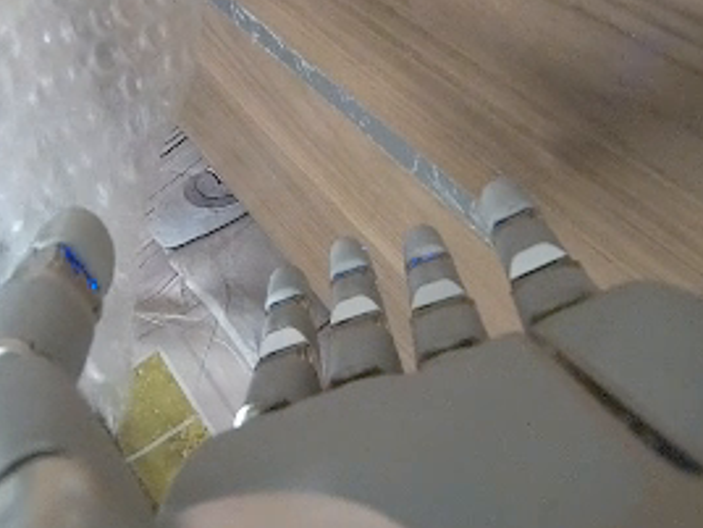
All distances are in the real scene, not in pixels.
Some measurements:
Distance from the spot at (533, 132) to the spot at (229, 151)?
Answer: I'd say 0.395 meters.
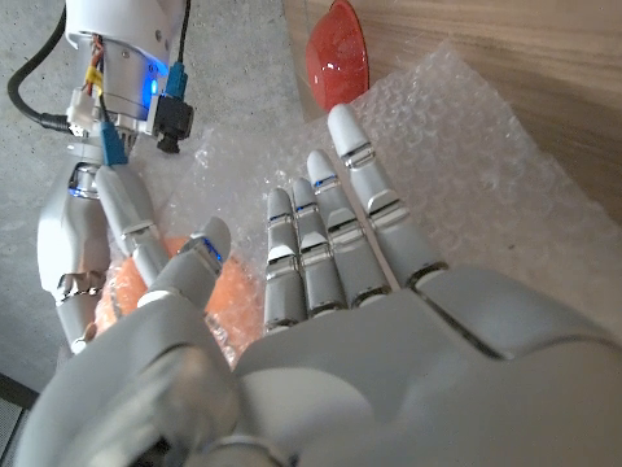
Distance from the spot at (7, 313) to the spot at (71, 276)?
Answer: I'd say 1.281 meters.
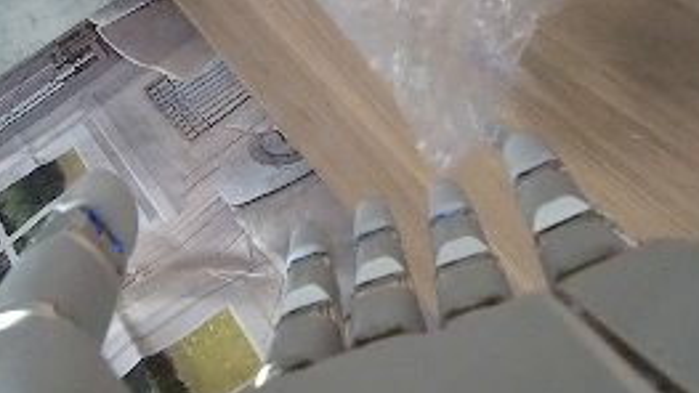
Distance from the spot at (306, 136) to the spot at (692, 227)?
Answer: I'd say 0.422 meters.
